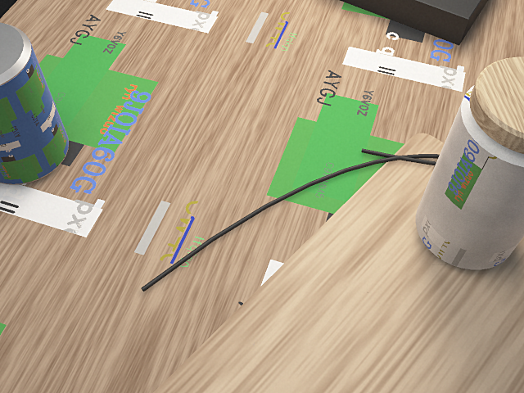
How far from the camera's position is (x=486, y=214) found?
368mm

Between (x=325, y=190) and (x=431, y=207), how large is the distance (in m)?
0.093

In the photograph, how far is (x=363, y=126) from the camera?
0.512 meters

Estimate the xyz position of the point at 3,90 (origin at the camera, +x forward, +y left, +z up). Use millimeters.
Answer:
(391, 176, 72)

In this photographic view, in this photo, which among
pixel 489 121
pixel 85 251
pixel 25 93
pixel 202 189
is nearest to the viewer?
pixel 489 121

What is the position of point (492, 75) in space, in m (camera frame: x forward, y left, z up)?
(0.340, -0.136, 0.071)

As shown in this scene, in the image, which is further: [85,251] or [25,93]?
[85,251]

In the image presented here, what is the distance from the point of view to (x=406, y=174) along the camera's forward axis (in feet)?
1.577

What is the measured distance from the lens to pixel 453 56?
56.7 centimetres

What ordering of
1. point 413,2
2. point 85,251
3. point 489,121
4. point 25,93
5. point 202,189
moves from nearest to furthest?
1. point 489,121
2. point 25,93
3. point 85,251
4. point 202,189
5. point 413,2

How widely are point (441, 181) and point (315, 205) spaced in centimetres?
11.0

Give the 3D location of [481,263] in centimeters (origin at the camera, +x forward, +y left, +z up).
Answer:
(41.5, -15.8, -4.8)

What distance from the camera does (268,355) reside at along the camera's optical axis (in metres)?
0.389

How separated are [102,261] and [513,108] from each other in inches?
11.75

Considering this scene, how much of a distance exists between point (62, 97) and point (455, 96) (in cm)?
36.4

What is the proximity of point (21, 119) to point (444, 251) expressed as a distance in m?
0.323

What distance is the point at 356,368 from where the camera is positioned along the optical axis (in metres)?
0.385

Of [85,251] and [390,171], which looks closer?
[85,251]

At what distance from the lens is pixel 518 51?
0.573m

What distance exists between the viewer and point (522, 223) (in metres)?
0.375

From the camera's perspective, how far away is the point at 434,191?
1.313 ft

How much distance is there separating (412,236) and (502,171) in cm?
12.2

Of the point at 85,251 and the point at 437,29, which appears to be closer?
the point at 85,251
